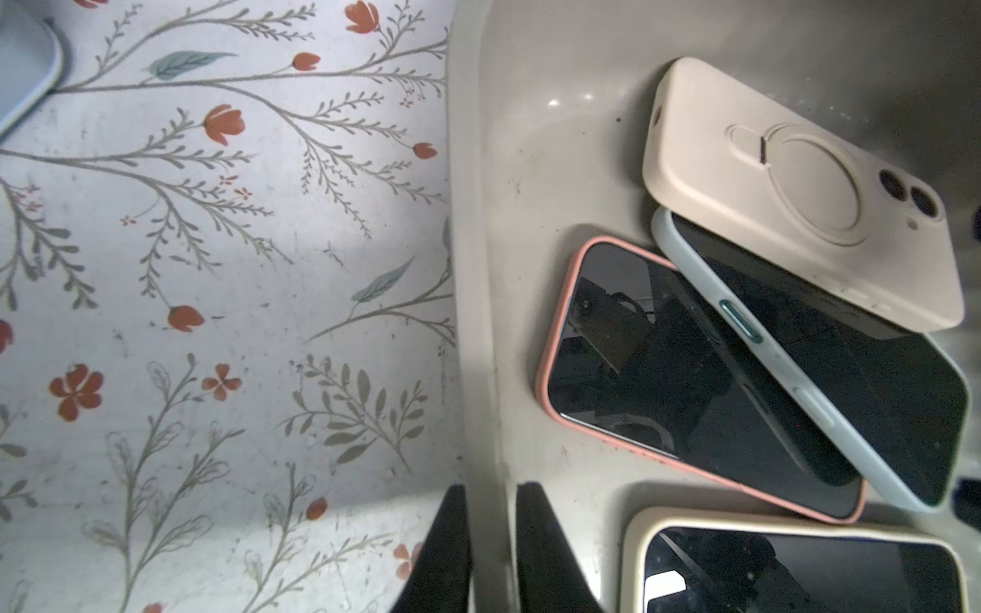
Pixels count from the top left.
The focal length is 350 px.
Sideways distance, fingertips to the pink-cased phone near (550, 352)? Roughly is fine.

That's 1 in right.

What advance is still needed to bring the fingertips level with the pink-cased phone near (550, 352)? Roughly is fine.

Still 2 in.

